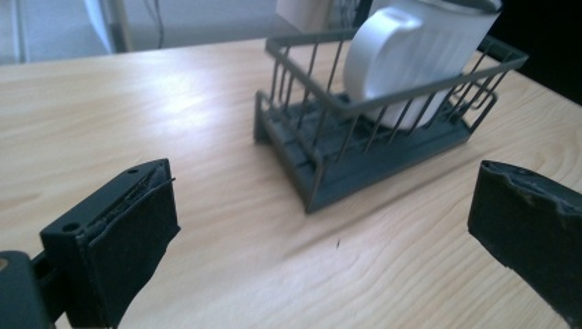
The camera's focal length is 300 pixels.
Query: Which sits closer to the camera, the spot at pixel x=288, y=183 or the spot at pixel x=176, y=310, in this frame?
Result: The spot at pixel x=176, y=310
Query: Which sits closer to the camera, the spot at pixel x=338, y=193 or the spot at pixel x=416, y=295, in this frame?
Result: The spot at pixel x=416, y=295
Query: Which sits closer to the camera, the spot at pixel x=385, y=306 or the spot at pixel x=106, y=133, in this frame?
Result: The spot at pixel x=385, y=306
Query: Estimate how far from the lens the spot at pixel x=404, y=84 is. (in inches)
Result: About 8.6 inches
